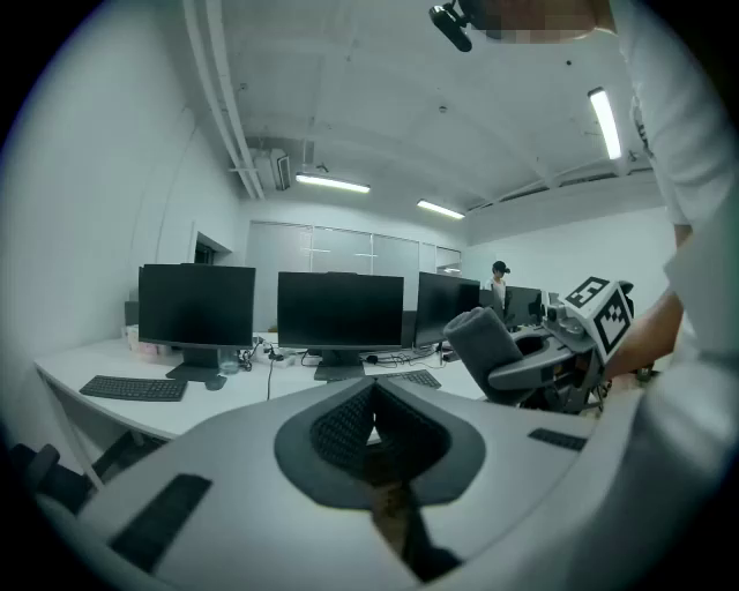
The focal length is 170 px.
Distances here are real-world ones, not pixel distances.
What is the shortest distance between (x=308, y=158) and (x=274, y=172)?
0.659 m

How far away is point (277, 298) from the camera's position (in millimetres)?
675

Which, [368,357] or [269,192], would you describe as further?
[269,192]

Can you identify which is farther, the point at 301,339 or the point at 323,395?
the point at 301,339

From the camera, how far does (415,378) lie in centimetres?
64.1

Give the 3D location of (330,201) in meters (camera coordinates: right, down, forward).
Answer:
(-0.840, -1.872, 3.215)

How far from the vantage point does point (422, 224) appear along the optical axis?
3881 mm

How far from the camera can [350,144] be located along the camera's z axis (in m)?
2.213

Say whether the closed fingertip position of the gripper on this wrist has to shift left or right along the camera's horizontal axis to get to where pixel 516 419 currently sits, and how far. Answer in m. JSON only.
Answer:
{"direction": "right", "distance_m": 0.049}

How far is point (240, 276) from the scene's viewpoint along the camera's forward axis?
1.920 ft

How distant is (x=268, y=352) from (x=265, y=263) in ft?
8.652

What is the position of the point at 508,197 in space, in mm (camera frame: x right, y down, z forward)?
(3269, -2321, 3241)

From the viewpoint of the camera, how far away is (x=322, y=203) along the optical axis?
10.390ft

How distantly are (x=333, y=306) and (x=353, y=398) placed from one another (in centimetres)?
64.6

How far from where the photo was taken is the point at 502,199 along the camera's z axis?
3.367 metres

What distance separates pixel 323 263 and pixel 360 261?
0.723 m

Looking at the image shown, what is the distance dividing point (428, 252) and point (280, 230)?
10.617 feet

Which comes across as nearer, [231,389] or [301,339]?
[231,389]

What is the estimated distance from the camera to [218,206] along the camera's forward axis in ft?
6.075

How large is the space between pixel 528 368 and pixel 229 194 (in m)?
3.545

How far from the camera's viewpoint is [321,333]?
2.310 feet

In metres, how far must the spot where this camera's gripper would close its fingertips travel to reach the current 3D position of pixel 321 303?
0.632

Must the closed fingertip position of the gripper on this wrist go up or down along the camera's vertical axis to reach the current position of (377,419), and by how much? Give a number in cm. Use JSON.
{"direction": "down", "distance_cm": 2.9}

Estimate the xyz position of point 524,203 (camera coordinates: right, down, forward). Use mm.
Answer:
(3384, -2018, 2877)

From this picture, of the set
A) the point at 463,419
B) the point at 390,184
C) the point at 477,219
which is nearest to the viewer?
the point at 463,419

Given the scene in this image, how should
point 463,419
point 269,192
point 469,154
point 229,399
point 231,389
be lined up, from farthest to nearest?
point 269,192 > point 469,154 > point 231,389 > point 229,399 > point 463,419

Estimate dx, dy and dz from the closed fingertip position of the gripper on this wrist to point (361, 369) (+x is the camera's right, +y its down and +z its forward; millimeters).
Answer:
(-55, 288, 634)
